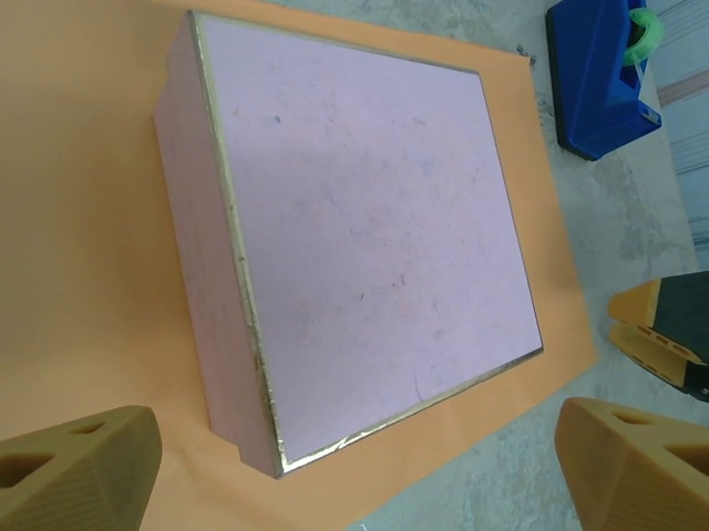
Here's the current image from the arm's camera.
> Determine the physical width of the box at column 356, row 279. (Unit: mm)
About 155 mm across.
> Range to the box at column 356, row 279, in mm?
Looks like 156 mm.
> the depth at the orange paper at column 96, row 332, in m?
It's about 0.167 m away.
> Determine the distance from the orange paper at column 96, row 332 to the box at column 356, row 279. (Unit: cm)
Roughly 10.4 cm.
